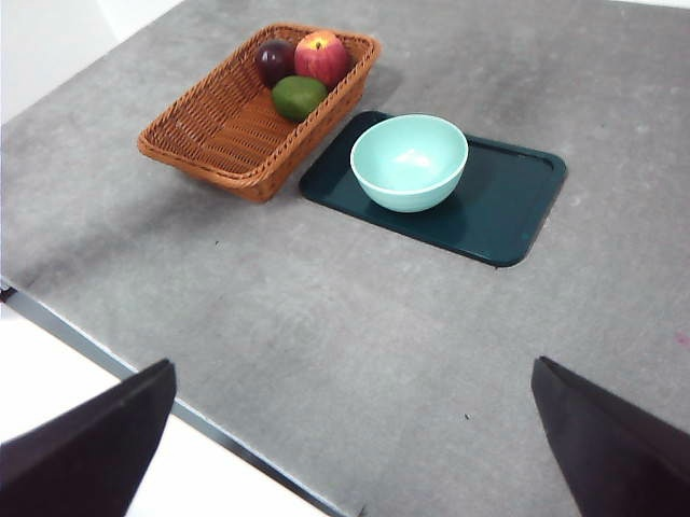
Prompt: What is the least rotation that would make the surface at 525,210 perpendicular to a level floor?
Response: 87 deg.

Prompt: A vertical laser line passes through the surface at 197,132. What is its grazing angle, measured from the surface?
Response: 18 deg.

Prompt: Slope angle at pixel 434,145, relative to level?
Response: 59 deg.

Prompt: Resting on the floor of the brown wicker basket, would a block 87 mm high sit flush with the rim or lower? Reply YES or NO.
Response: NO.

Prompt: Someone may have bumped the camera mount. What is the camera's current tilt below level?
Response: 52 deg.

